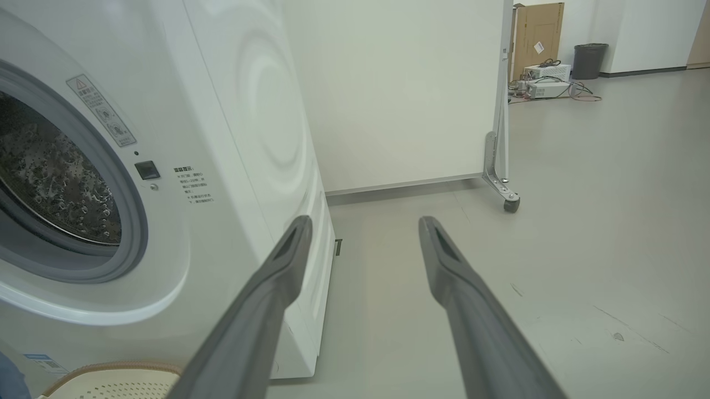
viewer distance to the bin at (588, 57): 352.6 centimetres
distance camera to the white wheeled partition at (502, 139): 107.0 centimetres
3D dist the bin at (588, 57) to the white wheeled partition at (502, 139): 401.2 centimetres
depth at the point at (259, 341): 6.3 centimetres
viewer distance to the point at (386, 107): 99.8 centimetres
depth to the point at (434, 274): 9.5 centimetres
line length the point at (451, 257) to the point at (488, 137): 113.7 centimetres
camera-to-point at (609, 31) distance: 334.6 centimetres
